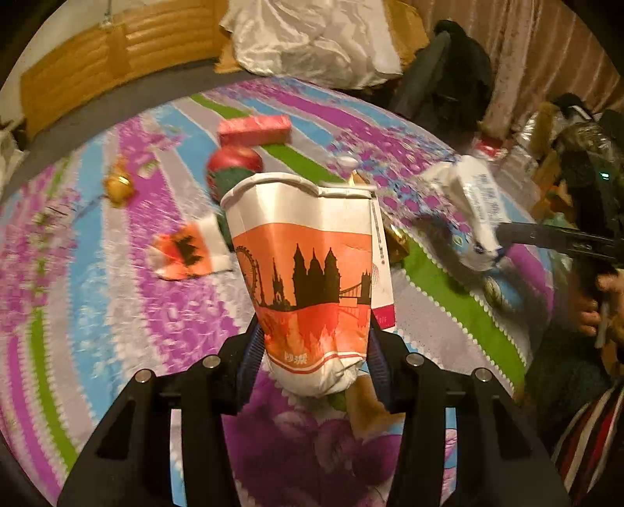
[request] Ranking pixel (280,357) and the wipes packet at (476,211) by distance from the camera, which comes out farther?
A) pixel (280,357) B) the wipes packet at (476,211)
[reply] B) the wipes packet at (476,211)
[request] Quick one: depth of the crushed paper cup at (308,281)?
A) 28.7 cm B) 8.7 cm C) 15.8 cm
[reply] B) 8.7 cm
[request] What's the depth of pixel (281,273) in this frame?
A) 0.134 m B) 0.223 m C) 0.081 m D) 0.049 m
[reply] C) 0.081 m
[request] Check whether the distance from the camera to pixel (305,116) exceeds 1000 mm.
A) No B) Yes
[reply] A) No
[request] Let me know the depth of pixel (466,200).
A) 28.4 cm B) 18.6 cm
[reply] B) 18.6 cm
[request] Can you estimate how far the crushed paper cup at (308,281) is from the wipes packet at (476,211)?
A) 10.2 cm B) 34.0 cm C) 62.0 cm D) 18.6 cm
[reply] D) 18.6 cm
